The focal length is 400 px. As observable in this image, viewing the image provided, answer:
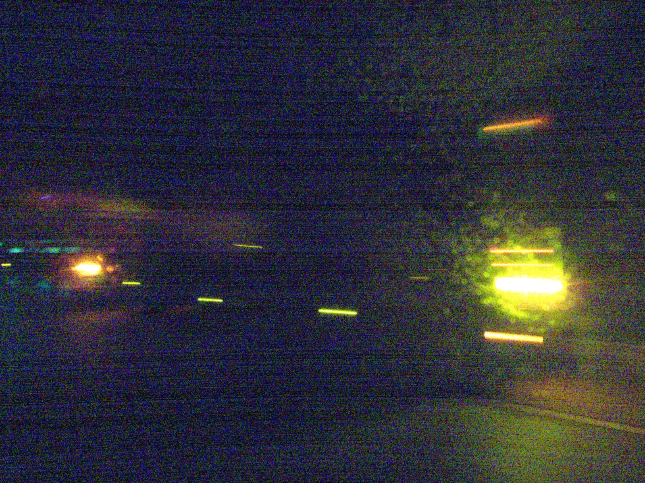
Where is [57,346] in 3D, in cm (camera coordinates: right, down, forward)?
(-428, 164, 654)

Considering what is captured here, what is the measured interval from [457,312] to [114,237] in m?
8.63

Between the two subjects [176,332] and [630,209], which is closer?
[176,332]

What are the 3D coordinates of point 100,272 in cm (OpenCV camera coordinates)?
(-567, 77, 1031)

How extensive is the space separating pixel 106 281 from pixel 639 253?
1483 cm

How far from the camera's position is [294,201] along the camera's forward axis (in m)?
6.60

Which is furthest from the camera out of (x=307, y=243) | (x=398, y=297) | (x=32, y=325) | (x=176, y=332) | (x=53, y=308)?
(x=53, y=308)

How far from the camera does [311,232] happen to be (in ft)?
20.8

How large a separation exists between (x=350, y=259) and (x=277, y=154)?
7.61 feet

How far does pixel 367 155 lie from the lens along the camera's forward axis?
5651 mm

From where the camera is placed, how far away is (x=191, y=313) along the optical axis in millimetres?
10018

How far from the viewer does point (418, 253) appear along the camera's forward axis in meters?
5.17

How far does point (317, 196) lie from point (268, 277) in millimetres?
1773

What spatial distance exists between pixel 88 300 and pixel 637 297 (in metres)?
13.7

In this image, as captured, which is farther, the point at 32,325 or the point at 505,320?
the point at 32,325

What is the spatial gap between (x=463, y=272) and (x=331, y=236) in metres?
2.03

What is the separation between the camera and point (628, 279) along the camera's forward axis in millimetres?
11451

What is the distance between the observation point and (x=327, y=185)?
6.13m

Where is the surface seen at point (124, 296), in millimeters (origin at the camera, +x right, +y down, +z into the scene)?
(-6326, 1693, 12874)

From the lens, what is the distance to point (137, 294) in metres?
12.9

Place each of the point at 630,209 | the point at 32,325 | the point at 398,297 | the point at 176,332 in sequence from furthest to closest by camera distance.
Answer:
the point at 630,209 → the point at 32,325 → the point at 176,332 → the point at 398,297

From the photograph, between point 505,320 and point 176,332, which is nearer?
point 505,320

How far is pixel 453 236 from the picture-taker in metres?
4.83
